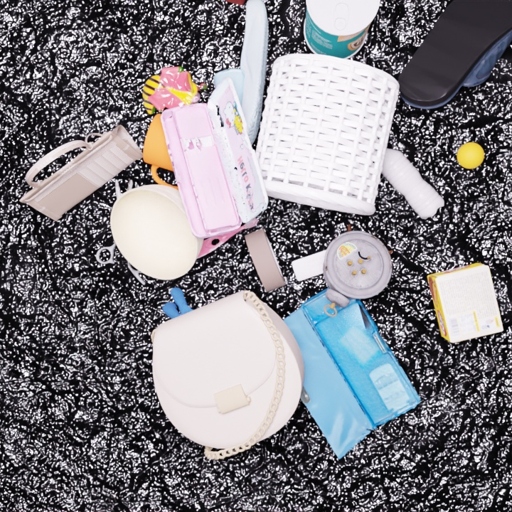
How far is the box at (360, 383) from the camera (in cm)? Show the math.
Endpoints: (306, 300), (383, 423)
Actual size ≈ 22.9 cm
Size in the image = √((383 - 306)² + (423 - 300)²) = 145 px
Focal length ≈ 650 px
Depth = focal length · actual size / size in the image = 650 · 22.9 / 145 = 102.7 cm
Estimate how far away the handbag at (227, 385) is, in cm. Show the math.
Endpoints: (191, 310), (246, 450)
Actual size ≈ 22.3 cm
Size in the image = √((246 - 191)² + (450 - 310)²) = 150 px
Depth = focal length · actual size / size in the image = 650 · 22.3 / 150 = 96.6 cm
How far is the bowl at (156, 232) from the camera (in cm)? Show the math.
Endpoints: (158, 184), (158, 279)
Actual size ≈ 14.6 cm
Size in the image = 279 - 184 = 95 px
Depth = focal length · actual size / size in the image = 650 · 14.6 / 95 = 99.9 cm
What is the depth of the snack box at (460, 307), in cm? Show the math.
Endpoints: (457, 268), (474, 338)
Actual size ≈ 11.2 cm
Size in the image = √((474 - 457)² + (338 - 268)²) = 72 px
Depth = focal length · actual size / size in the image = 650 · 11.2 / 72 = 101.1 cm
